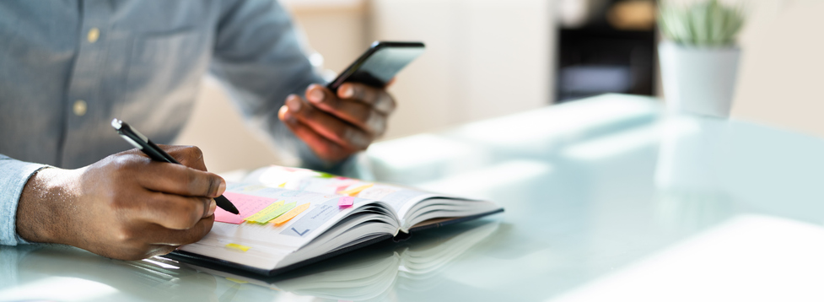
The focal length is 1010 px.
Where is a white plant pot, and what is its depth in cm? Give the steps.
Position in the image: (698, 78)
Endpoints: (660, 62), (733, 92)
Span in pixels = sqrt((733 - 660)^2 + (92 - 62)^2) = 79 px
True span ≈ 11.8 cm
Distance from the camera = focal length * true span / span in pixels = 1010 * 11.8 / 79 = 150.9 cm
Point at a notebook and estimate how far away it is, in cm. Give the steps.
Position in the image: (317, 219)
Endpoints: (170, 255), (499, 207)
Span in pixels = sqrt((499 - 170)^2 + (255 - 207)^2) = 332 px
True span ≈ 27.4 cm
Distance from the camera = focal length * true span / span in pixels = 1010 * 27.4 / 332 = 83.4 cm
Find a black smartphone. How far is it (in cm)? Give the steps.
Position in the image: (379, 64)
Endpoints: (326, 87), (422, 44)
Span in pixels = sqrt((422 - 326)^2 + (87 - 44)^2) = 105 px
True span ≈ 11.7 cm
Distance from the camera = focal length * true span / span in pixels = 1010 * 11.7 / 105 = 112.5 cm
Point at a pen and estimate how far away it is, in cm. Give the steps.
Position in the image: (158, 155)
Endpoints: (111, 120), (239, 213)
Span in pixels = sqrt((239 - 111)^2 + (213 - 120)^2) = 158 px
True span ≈ 11.6 cm
Distance from the camera = focal length * true span / span in pixels = 1010 * 11.6 / 158 = 74.2 cm
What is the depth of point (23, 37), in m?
1.15
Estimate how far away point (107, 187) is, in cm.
75.2
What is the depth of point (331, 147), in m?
1.22
